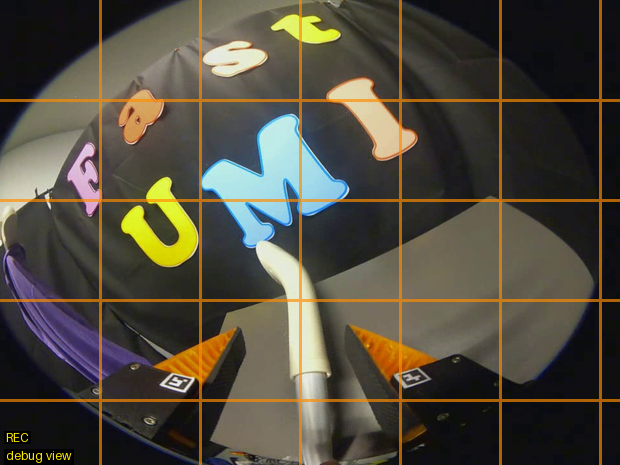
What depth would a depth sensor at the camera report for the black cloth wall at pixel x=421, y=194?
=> 59.8cm
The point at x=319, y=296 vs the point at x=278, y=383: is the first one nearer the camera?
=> no
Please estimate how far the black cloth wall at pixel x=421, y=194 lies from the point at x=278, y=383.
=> 66.1cm
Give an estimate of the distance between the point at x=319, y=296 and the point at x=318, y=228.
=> 33.4cm
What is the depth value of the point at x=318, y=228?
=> 61.2cm
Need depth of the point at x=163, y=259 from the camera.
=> 61.4cm
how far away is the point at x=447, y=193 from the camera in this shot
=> 60.0cm
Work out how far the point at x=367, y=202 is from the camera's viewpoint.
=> 59.8cm
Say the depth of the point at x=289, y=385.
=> 17.2cm
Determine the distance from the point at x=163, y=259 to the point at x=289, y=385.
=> 67.3cm
